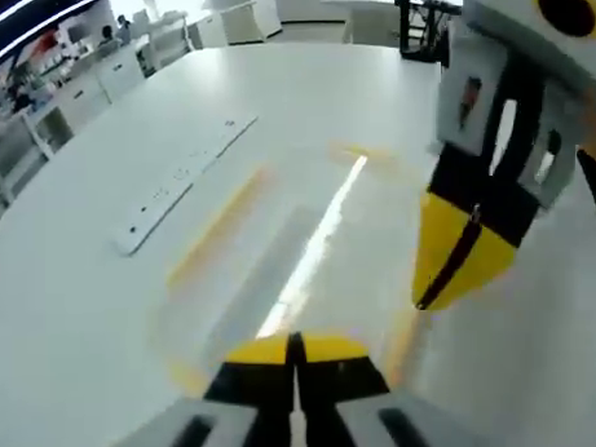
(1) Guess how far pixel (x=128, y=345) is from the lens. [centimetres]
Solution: 20.8
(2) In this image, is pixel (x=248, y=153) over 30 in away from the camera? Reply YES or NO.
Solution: NO.
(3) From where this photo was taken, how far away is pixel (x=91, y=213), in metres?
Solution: 0.338
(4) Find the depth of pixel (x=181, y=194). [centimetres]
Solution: 32.8
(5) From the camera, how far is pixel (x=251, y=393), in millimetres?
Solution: 65
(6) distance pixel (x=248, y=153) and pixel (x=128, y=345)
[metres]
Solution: 0.283
